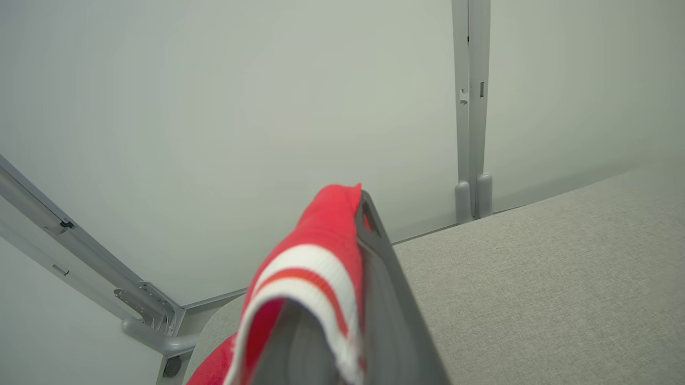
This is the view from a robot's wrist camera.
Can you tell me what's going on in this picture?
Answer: A grey gripper is holding a piece of red fabric with a white band above a light grey surface, with pale panels and metal rails around it.
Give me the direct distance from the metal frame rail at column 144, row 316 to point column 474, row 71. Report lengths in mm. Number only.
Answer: 1098
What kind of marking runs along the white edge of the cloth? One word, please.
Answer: Stripe
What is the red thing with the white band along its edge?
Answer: A piece of fabric, probably clothing
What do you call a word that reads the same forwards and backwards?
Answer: A word that reads the same in both directions is called a palindrome.
